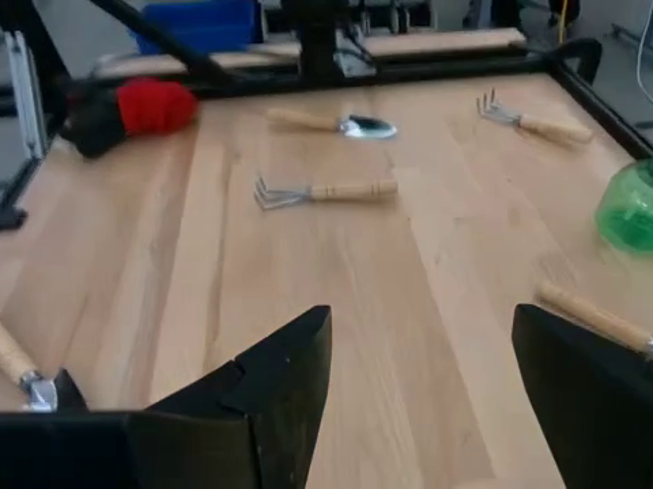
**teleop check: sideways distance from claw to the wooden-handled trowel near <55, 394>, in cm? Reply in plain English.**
The TCP must translate sideways to align with the wooden-handled trowel near <55, 394>, by 24.9 cm left.

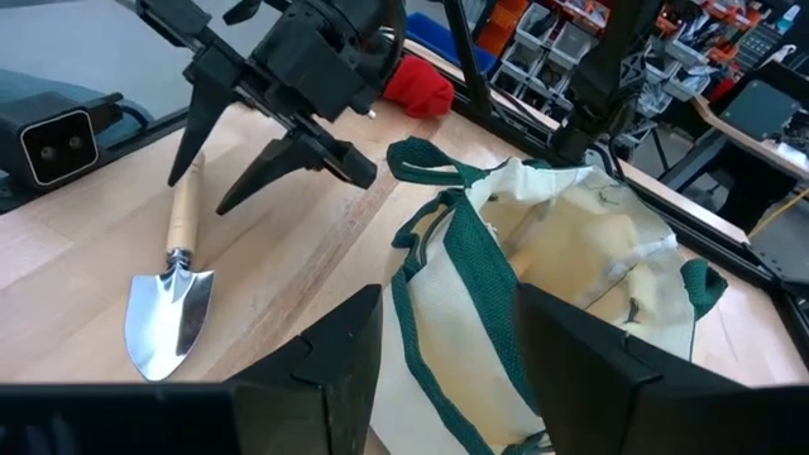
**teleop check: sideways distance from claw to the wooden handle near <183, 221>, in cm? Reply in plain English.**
The TCP must translate sideways to align with the wooden handle near <183, 221>, by 16.4 cm left.

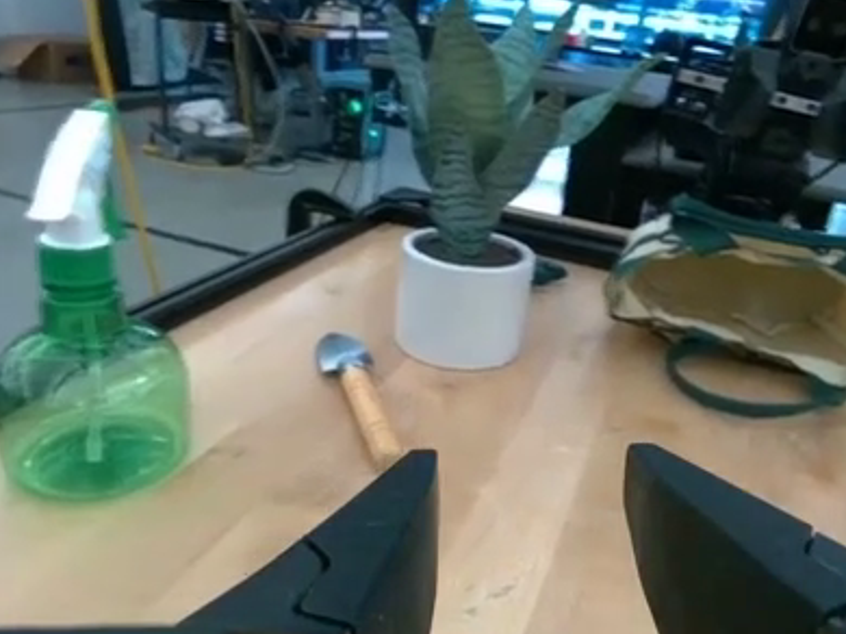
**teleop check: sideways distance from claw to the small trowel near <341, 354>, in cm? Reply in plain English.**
The TCP must translate sideways to align with the small trowel near <341, 354>, by 9.2 cm left.

